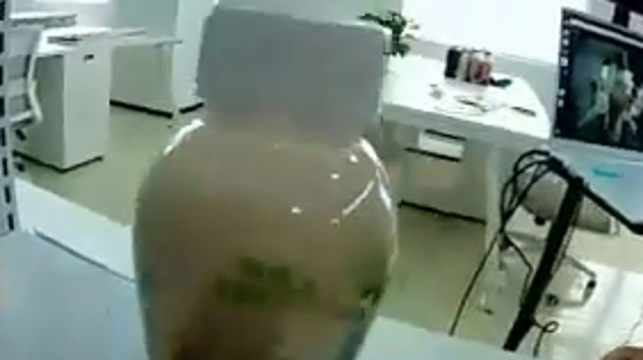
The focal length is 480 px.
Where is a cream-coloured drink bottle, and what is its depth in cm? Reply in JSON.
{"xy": [263, 217], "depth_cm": 8.7}
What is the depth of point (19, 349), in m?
0.211
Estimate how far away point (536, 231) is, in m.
2.331
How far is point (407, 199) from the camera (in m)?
2.861
